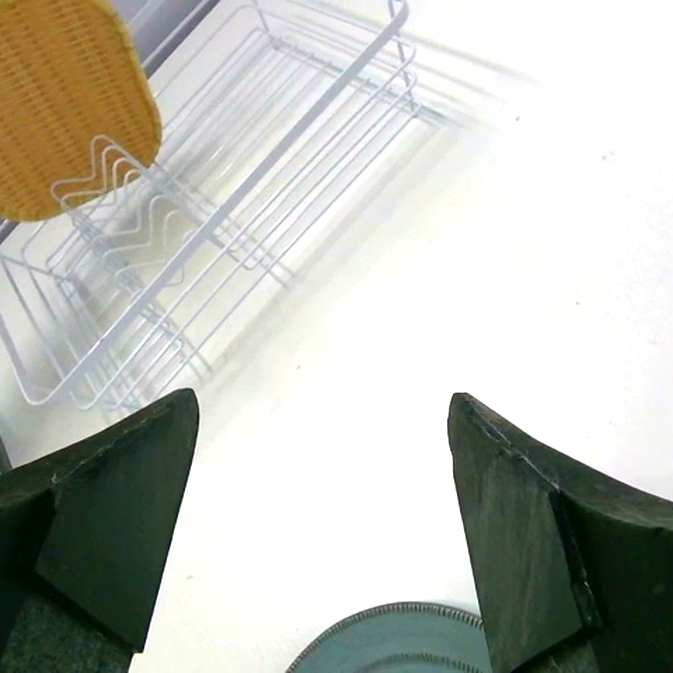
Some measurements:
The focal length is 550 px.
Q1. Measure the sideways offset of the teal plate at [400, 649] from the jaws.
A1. 1.6 inches to the right

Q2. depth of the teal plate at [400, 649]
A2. 12.8 inches

